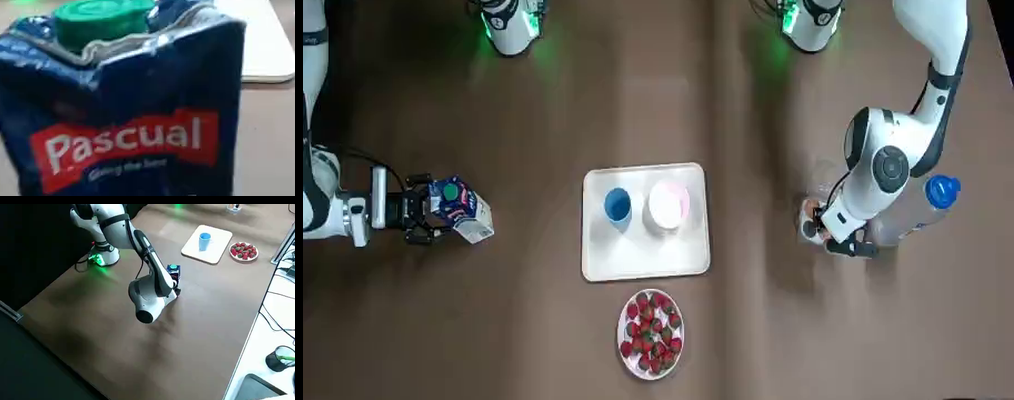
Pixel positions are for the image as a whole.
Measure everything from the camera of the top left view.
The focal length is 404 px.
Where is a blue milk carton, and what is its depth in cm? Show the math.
Position in the image: (127, 178)
Endpoints: (19, 186), (233, 186)
Apparent span = 233 - 19 = 214 px
True span: about 6.3 cm
Distance from the camera = focal length * true span / apparent span = 404 * 6.3 / 214 = 11.9 cm
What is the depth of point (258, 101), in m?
0.45
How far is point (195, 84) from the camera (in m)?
0.10
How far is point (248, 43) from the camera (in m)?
0.57
